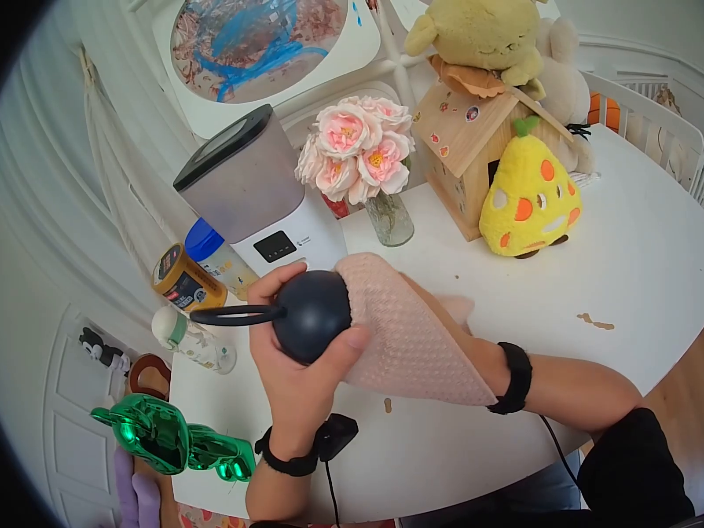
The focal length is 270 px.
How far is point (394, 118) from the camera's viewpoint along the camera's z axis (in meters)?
0.31

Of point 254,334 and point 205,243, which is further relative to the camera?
point 205,243

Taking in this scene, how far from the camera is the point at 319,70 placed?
0.42 m

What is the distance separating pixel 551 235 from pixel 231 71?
688mm

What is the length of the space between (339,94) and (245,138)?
0.29 meters

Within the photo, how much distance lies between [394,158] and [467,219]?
183mm

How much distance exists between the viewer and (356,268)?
198 millimetres

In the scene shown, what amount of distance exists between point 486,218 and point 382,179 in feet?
0.56

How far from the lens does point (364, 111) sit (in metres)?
0.33

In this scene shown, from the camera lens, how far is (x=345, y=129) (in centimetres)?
33.3

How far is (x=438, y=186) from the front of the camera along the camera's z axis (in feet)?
1.76

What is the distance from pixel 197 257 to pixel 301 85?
39.0cm

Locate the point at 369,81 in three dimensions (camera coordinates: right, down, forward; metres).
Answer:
(0.027, -0.399, 0.496)

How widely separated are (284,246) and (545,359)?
405 mm

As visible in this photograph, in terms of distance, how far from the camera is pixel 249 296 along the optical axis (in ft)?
0.64

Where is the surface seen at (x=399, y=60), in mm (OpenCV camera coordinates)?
(89, -444, 465)

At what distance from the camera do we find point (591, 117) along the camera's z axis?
53.5 centimetres

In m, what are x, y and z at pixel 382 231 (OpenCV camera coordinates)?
(0.055, -0.060, 0.497)

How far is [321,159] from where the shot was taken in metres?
0.36

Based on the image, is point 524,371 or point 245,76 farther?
point 245,76
